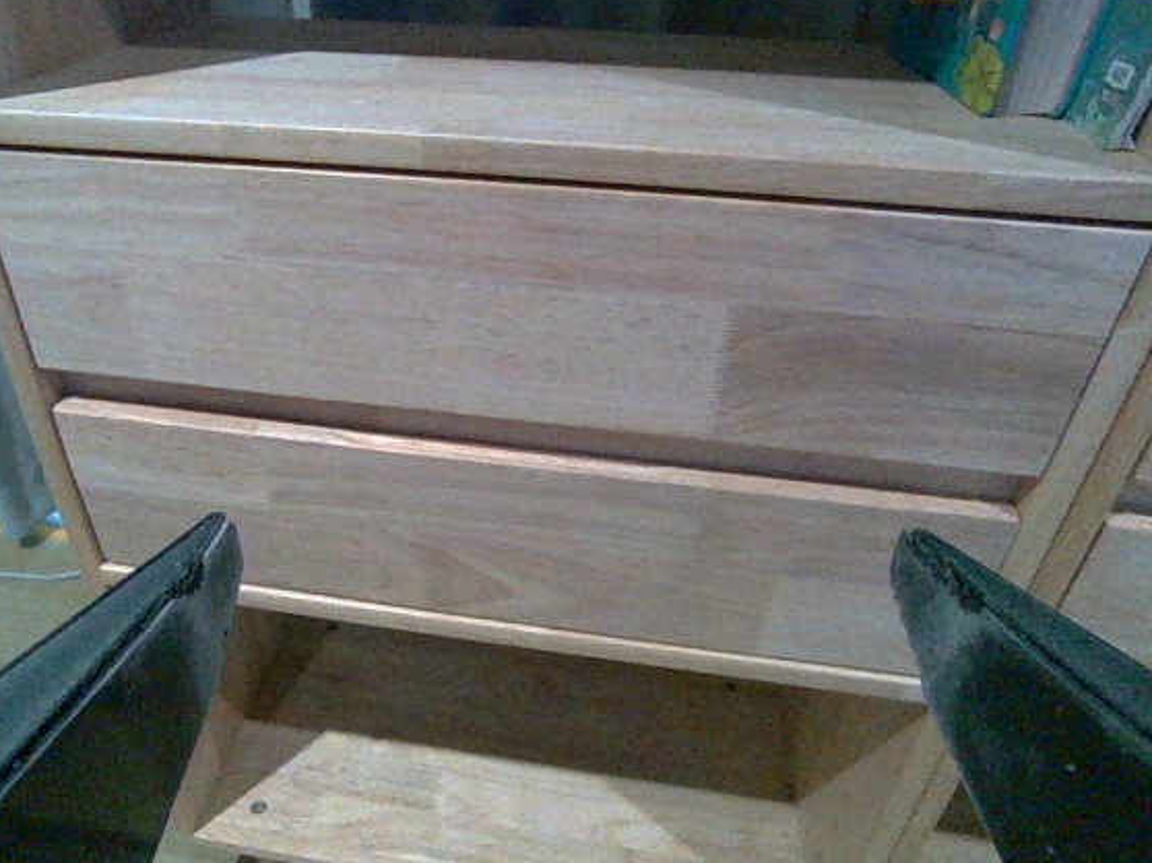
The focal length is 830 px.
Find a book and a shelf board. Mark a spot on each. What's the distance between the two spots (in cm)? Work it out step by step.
Book: at (1113, 93), depth ≈ 36.4 cm
Shelf board: at (787, 120), depth ≈ 39.6 cm
Offset in the image plane ≈ 13.5 cm
Depth offset = 39.6 - 36.4 = 3.2 cm
Distance = √(offset in the image plane² + depth offset²) = √(13.5² + 3.2²) = 13.9 cm
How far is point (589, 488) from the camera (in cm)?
44.8
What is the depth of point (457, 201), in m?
0.376
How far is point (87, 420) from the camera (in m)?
0.488
